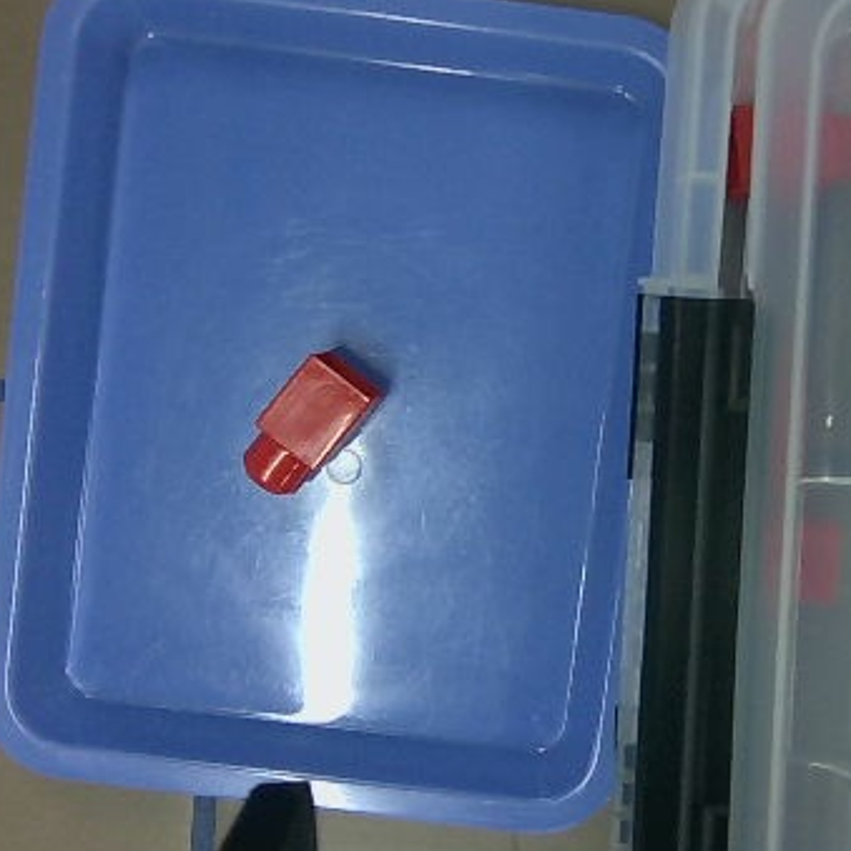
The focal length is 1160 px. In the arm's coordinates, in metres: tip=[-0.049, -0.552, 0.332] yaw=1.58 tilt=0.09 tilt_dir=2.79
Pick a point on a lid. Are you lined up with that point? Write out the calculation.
Lid: pixel (292, 166)
Going straight down, the gripper lands at: (586, 499)
Error right in the picture ≈ -0.117 m
Error up in the picture ≈ 0.140 m
Picture right, in the arm's axes = (cos(yaw), sin(yaw)) = (cos(1.58), sin(1.58)) = (-0.009, 1.000)
Picture up, in the arm's axes = (-sin(yaw), cos(yaw)) = (-1.000, -0.009)
Move = error right × picture right + error up × picture up = -0.117 × (-0.009, 1.000) + 0.140 × (-1.000, -0.009) = (-0.139, -0.118) m
Target = tip + move = (-0.049, -0.552) + (-0.139, -0.118) = (-0.188, -0.670) m
Distance to move = √((-0.139)² + (-0.118)²) = 0.182 m
Lined up (within 0.02 m)? 0.182 ≥ 0.02, so no
